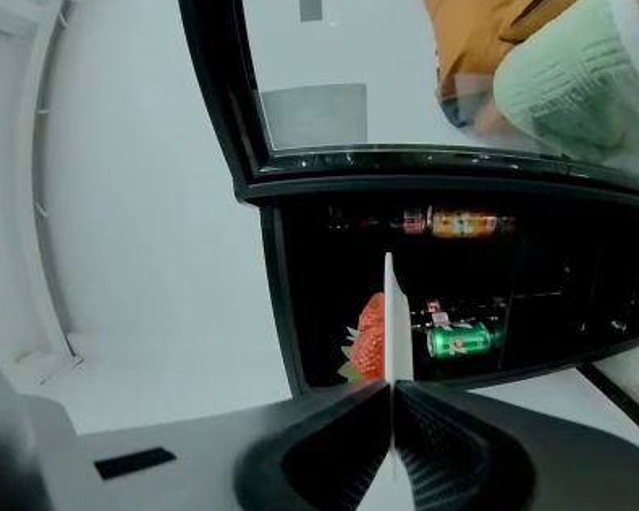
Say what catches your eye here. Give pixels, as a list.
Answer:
- plate [390,327]

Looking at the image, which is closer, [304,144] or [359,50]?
[359,50]

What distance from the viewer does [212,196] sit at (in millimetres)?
810

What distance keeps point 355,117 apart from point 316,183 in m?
0.084

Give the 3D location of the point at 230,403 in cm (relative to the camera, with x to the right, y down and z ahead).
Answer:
(-36.8, 55.0, 87.5)

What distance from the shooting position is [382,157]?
25.8 centimetres

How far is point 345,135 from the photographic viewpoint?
0.845 feet

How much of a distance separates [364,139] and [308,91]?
0.257 feet

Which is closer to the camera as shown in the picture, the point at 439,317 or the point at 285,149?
the point at 285,149

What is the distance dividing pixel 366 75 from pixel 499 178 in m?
0.190

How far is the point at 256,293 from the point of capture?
2.750ft

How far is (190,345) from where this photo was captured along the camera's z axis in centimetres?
95.2

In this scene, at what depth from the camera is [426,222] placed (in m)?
0.428

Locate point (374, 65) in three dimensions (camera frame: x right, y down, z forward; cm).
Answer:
(4.2, -18.8, 20.5)

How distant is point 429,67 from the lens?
0.647 ft

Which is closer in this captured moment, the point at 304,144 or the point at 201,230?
the point at 304,144

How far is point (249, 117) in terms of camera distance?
24.2 centimetres

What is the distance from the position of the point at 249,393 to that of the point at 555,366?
97.4 cm
